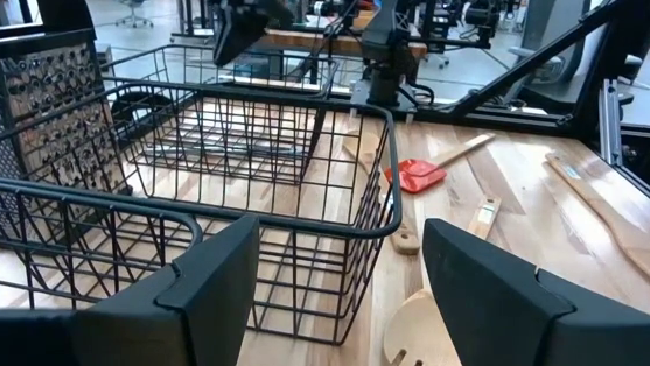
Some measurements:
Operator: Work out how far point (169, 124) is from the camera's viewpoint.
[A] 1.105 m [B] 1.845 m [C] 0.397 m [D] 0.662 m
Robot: [D] 0.662 m
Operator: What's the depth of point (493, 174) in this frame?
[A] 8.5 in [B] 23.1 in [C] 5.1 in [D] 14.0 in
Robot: [B] 23.1 in
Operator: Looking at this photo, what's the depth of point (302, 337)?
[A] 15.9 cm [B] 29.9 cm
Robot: [B] 29.9 cm
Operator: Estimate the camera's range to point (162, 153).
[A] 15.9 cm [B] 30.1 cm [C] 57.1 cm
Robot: [C] 57.1 cm
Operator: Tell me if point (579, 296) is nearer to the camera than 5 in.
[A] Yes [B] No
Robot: [A] Yes
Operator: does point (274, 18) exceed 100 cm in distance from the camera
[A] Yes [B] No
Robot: [B] No
